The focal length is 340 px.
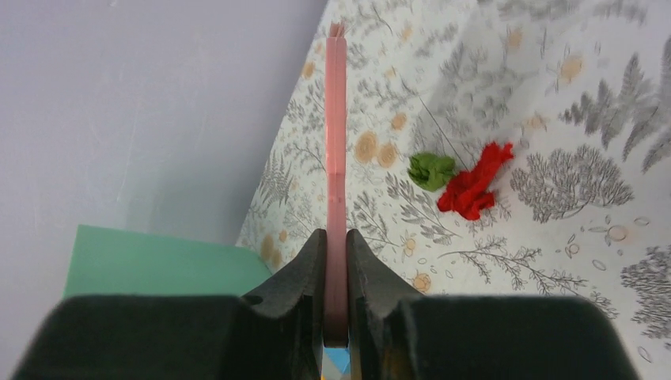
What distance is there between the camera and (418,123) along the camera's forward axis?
1.160ft

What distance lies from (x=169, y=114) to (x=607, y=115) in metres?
0.577

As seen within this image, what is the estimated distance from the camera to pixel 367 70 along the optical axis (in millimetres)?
438

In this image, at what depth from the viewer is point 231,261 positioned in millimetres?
527

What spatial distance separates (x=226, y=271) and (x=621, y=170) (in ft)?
1.508

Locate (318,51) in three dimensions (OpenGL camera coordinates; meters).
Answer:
(-0.033, 0.230, -0.549)

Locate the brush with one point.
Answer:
(336, 158)

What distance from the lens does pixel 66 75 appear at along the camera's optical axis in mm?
479

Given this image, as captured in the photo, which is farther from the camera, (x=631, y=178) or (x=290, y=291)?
(x=631, y=178)

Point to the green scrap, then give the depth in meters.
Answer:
(431, 170), 0.302 meters

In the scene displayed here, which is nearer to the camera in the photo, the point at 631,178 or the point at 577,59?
the point at 631,178

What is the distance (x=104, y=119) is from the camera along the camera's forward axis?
20.67 inches

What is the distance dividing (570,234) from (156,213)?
0.636m

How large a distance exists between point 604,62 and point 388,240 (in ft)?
0.748

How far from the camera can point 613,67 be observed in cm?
22.5

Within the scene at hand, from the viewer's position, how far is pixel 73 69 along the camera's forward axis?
47.9cm

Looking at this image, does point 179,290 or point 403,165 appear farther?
point 179,290

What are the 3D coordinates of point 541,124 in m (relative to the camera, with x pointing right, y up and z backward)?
(0.153, 0.052, -0.256)

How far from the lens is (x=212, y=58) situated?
0.557m
